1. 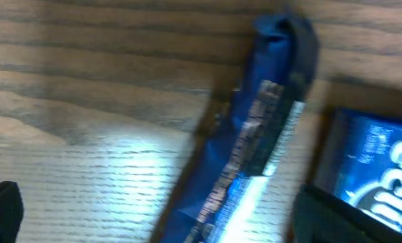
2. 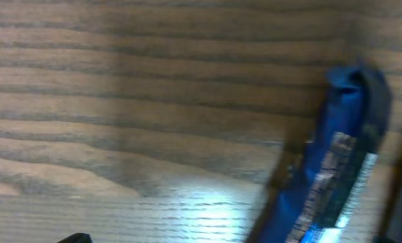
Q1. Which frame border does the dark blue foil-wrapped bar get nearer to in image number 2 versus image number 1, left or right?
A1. right

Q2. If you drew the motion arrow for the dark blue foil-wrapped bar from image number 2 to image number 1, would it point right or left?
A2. left

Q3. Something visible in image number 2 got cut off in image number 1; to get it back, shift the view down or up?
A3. up

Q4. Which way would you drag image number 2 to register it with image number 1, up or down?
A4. up

